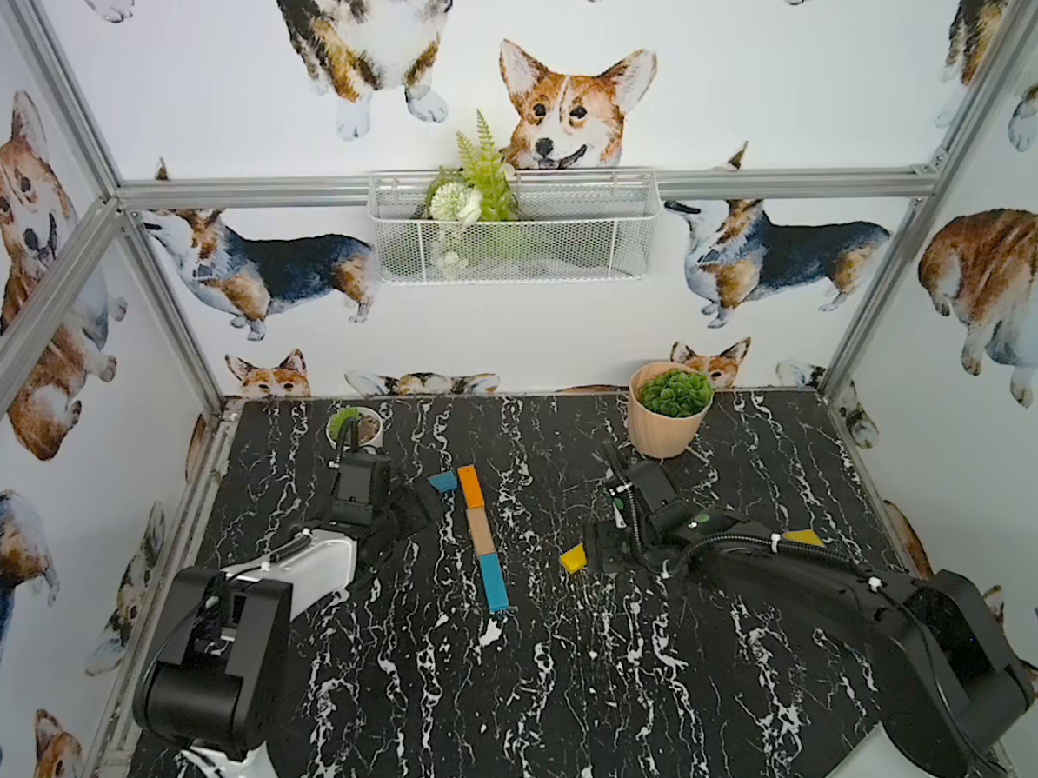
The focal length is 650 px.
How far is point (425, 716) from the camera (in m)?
0.863
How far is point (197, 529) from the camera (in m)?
1.080
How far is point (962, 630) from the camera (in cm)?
49.8
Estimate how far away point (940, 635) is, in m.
0.519
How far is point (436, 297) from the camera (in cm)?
111.9
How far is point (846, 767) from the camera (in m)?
0.613
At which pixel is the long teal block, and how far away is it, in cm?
(499, 600), 96.2 cm
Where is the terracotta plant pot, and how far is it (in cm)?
(668, 403), 107.7 cm
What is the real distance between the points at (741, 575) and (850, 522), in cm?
56.6
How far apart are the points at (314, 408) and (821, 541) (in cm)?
91.9
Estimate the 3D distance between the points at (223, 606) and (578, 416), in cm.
80.6
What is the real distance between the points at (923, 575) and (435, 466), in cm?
81.5
